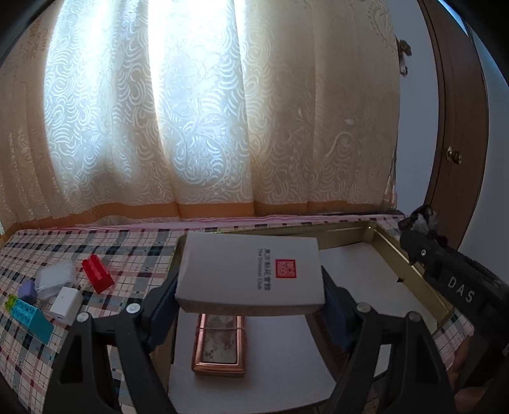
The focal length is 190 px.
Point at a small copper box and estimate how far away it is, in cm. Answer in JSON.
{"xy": [219, 347], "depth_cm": 13.2}
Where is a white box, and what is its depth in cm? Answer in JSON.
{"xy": [251, 271], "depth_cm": 9.5}
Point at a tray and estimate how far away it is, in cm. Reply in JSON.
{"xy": [392, 250], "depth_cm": 21.9}
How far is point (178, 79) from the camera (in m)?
0.224
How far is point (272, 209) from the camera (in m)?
0.368
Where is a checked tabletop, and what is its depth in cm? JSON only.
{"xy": [134, 255], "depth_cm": 26.1}
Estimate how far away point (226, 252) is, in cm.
10.1
